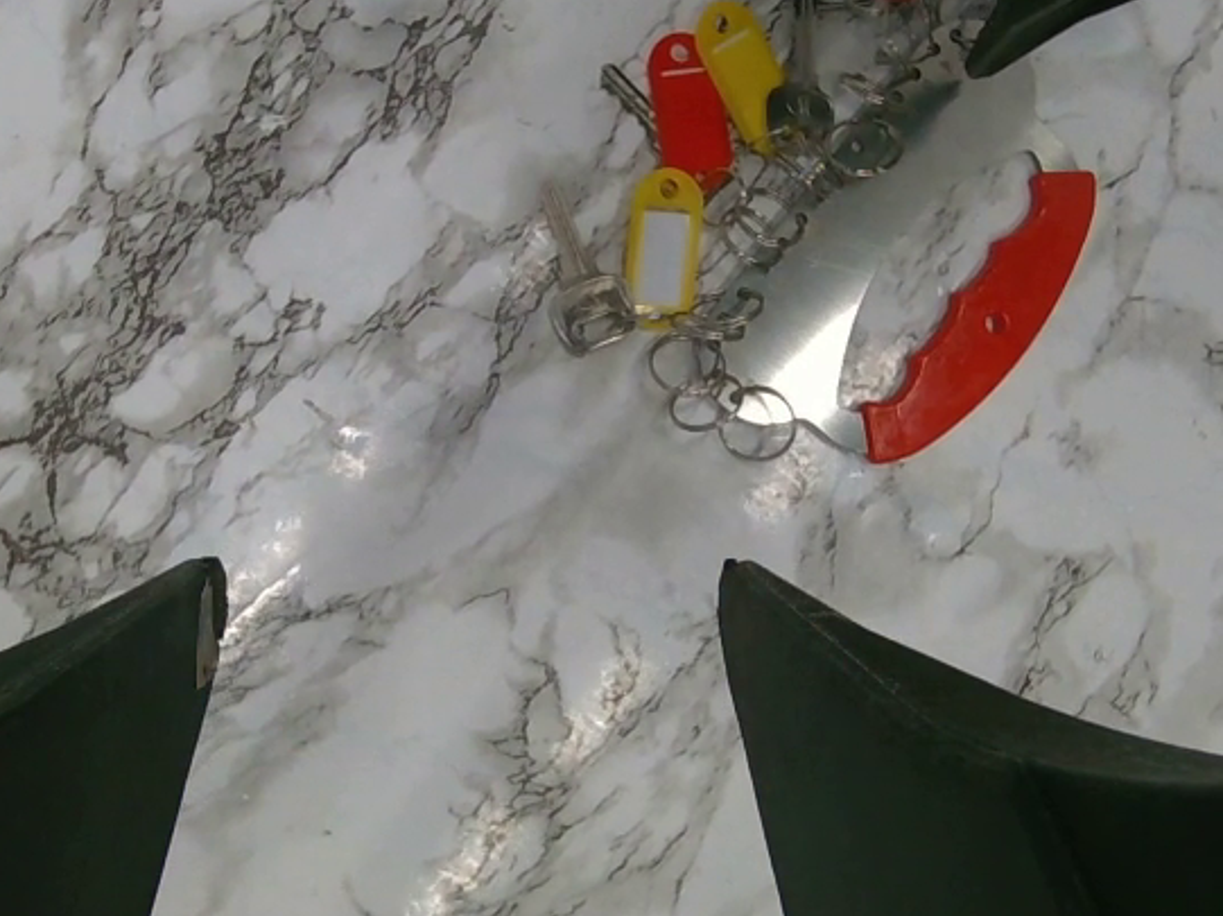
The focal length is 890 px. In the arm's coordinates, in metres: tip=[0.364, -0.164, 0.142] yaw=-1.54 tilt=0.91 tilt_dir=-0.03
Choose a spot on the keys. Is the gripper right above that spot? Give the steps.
Keys: at (582, 306)
Spot straight below the gripper: (454, 545)
Offset right in the image: about 0.040 m
Offset up in the image: about 0.073 m
Image right, in the arm's axes = (cos(yaw), sin(yaw)) = (cos(-1.54), sin(-1.54)) = (0.031, -1.000)
Image up, in the arm's axes = (-sin(yaw), cos(yaw)) = (1.000, 0.031)
Move = offset right * image right + offset up * image up = 0.040 * (0.031, -1.000) + 0.073 * (1.000, 0.031) = (0.074, -0.038) m
Goal = tip + move = (0.364, -0.164) + (0.074, -0.038) = (0.438, -0.202) m
Distance to move = sqrt(0.074^2 + (-0.038)^2) = 0.083 m
Lined up (within 0.02 m)? 0.083 >= 0.02, so no
